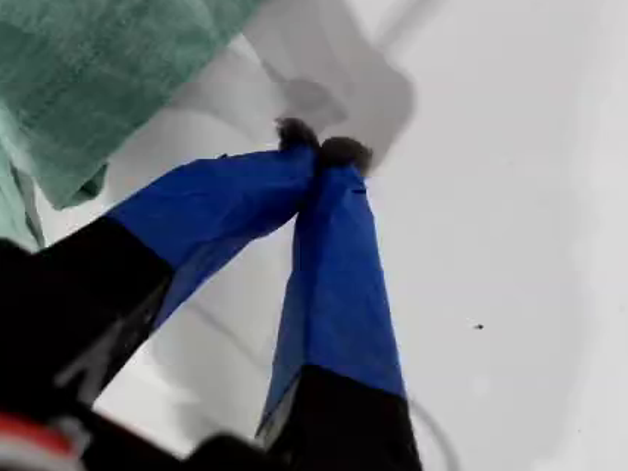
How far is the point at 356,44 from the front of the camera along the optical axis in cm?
14.8

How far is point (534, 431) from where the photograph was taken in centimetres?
19.5

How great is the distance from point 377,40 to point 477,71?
0.82 inches

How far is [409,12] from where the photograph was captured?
0.139m

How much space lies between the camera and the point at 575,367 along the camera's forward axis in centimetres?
17.7

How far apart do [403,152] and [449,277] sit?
35 mm

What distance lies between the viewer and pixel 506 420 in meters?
0.196

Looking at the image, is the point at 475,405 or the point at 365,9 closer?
the point at 365,9

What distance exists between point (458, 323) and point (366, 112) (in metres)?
0.061

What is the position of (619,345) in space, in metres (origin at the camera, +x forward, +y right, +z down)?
(0.168, 0.070, 0.025)

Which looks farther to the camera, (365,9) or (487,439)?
(487,439)

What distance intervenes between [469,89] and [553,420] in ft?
0.312

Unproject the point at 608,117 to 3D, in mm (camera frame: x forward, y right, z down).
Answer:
(138, 56, -23)

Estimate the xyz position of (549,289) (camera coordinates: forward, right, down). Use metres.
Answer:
(0.166, 0.054, 0.012)

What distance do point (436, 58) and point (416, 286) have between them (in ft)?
0.197

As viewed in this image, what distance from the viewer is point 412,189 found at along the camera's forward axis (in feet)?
0.535

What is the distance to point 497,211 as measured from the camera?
0.159m

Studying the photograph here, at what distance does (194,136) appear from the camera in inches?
7.08

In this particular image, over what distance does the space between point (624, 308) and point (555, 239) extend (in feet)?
0.076

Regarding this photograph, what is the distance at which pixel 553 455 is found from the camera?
0.198 meters
